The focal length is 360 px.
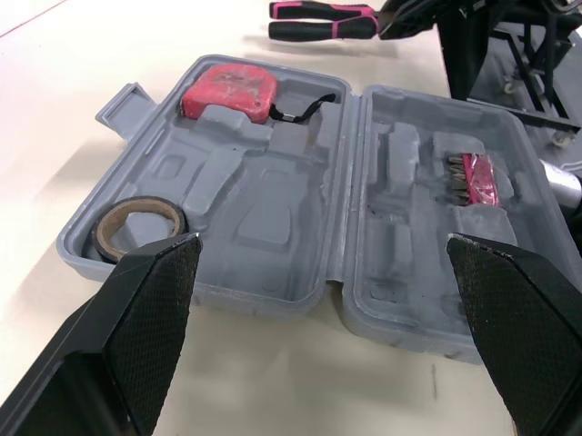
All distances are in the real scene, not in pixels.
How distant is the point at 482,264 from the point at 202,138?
0.609ft

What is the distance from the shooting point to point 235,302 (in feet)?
0.486

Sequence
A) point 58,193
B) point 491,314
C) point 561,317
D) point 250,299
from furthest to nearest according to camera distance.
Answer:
point 58,193
point 250,299
point 491,314
point 561,317

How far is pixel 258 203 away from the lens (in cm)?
20.5

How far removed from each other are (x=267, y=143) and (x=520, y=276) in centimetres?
18.1

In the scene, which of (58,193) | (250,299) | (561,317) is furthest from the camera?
(58,193)

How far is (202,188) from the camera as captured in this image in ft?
0.636

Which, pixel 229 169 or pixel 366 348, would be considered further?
pixel 229 169

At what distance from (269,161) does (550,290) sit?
0.591ft

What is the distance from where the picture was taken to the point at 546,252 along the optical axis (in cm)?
19.3

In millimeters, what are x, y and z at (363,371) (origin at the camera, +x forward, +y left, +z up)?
(162, -33, -70)

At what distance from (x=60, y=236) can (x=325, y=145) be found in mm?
151

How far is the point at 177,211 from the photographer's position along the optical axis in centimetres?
18.1

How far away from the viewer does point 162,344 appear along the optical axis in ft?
0.239

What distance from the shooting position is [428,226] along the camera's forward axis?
20.6 cm

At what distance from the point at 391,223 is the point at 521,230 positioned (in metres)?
0.080

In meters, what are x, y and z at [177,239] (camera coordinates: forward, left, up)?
(0.094, 0.029, -0.006)

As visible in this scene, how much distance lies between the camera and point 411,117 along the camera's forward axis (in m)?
0.271

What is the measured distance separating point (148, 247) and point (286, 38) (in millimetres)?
300

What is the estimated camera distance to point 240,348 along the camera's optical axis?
163mm

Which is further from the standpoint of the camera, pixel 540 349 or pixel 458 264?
pixel 458 264

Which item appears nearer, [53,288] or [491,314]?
[491,314]

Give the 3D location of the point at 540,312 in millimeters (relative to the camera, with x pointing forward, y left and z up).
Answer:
(66, -46, -18)
